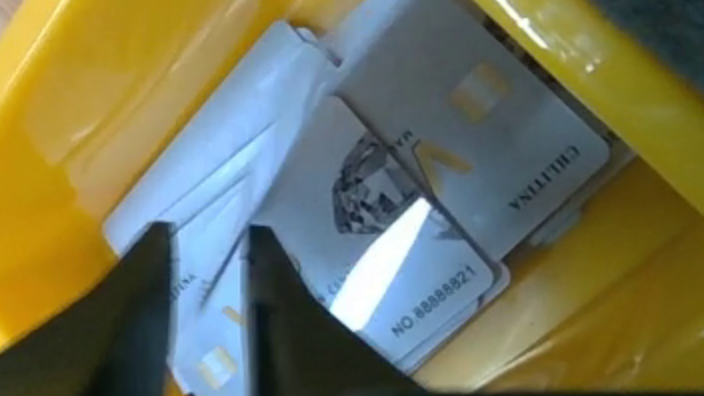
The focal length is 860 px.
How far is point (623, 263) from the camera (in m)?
0.170
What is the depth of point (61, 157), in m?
0.192
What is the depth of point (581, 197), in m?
0.174
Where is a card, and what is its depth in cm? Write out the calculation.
Position in the image: (499, 147)
Edge pixels: (382, 34), (556, 208)
Span in the image = sqrt((556 - 382)^2 + (208 - 34)^2) = 246 px
True span: about 5.1 cm
Depth = focal length * true span / span in the image = 860 * 5.1 / 246 = 17.8 cm
